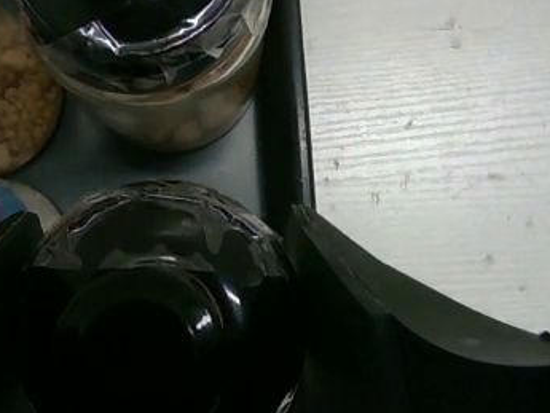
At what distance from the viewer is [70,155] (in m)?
0.230

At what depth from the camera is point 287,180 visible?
0.220m

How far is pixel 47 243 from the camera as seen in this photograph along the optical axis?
0.116 meters

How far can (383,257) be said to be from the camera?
0.238 m

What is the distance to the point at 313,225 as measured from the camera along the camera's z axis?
0.434 feet

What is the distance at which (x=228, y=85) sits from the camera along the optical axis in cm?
16.5

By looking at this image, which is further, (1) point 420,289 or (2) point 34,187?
(2) point 34,187

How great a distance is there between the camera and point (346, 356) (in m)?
0.103

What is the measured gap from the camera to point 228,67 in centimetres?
14.9

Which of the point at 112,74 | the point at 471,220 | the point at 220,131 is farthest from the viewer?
the point at 471,220

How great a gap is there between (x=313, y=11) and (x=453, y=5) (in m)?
0.053

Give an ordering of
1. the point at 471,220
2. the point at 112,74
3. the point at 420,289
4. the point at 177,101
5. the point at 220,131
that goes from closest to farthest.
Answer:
1. the point at 420,289
2. the point at 112,74
3. the point at 177,101
4. the point at 220,131
5. the point at 471,220

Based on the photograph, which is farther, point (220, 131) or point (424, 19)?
point (424, 19)

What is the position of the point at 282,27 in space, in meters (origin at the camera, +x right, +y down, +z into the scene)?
(0.003, -0.062, 0.215)

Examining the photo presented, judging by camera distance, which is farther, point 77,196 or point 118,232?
point 77,196

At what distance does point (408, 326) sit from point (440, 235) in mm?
162

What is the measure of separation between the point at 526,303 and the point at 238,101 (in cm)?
12.8

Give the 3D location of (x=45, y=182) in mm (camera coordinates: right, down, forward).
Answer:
(-87, -9, 229)

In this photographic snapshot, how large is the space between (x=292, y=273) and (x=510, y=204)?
0.461ft

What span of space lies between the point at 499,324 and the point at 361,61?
0.168 metres

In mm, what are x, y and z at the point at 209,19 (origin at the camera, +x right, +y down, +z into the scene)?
(-13, -39, 127)

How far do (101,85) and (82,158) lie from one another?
10.1 centimetres

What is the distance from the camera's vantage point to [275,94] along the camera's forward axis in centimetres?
22.5
